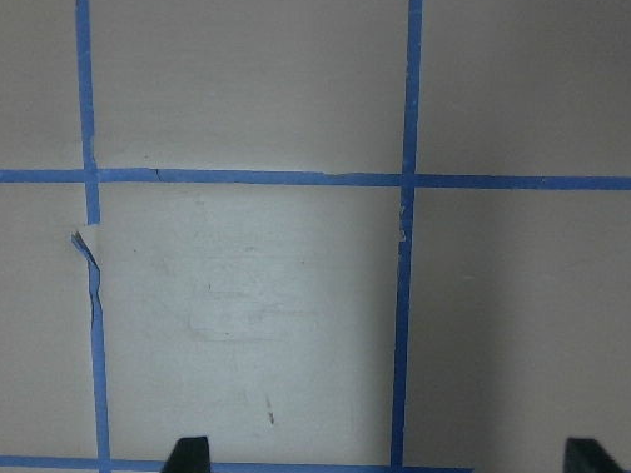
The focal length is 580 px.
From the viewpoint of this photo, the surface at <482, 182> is 0.44 m away.
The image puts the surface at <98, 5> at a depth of 0.43 m.
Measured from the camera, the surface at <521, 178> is 0.44 m away.
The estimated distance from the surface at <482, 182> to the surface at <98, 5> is 0.31 m.
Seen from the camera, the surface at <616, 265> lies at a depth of 0.44 m.
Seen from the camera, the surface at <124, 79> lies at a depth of 0.44 m.
